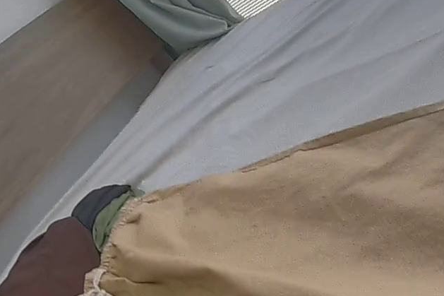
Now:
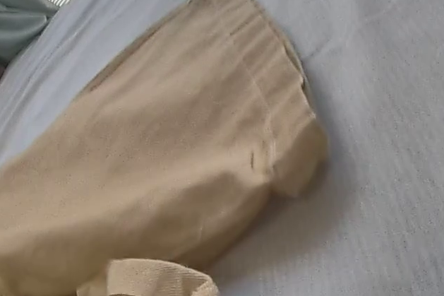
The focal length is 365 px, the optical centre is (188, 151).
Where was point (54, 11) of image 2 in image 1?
[236, 21]
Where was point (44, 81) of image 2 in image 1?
[237, 99]
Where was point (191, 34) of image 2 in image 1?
out of view
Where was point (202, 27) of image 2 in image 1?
out of view
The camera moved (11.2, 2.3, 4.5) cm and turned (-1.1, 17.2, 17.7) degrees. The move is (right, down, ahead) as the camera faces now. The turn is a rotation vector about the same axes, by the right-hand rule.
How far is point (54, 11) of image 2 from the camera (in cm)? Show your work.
In image 1: (236, 21)
Lens distortion: too large to triangulate
Depth ≈ 120.6 cm
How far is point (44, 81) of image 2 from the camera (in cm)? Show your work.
In image 1: (237, 99)
Lens distortion: too large to triangulate
Depth ≈ 61.9 cm
